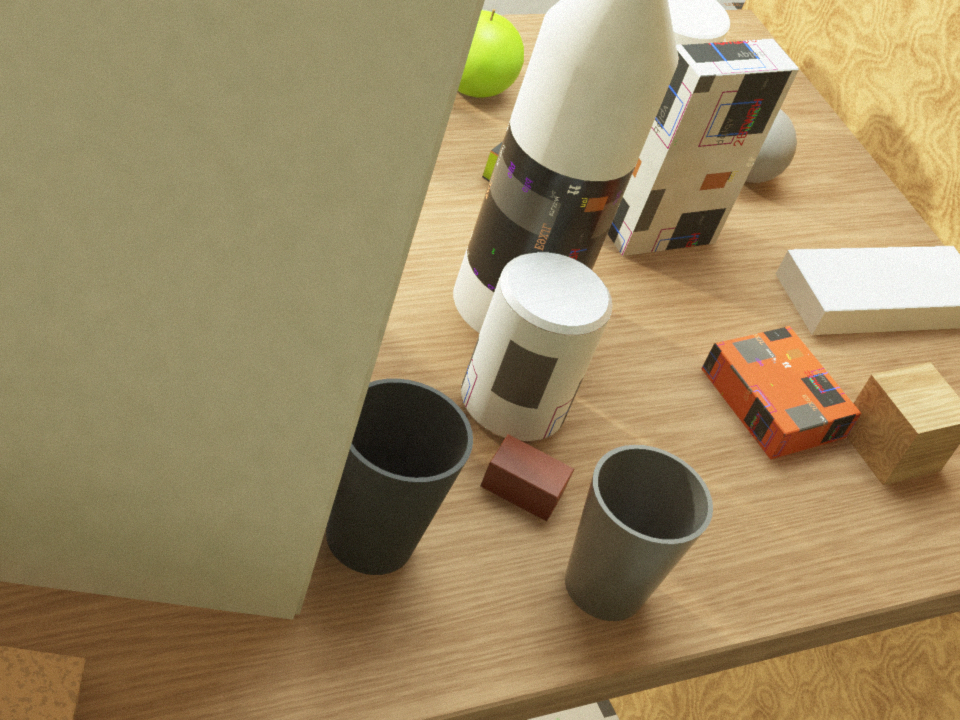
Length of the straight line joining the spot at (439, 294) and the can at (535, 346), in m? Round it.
0.16 m
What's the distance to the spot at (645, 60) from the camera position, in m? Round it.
0.94 m
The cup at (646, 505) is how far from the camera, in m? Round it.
0.96 m
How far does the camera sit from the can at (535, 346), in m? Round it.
0.97 m
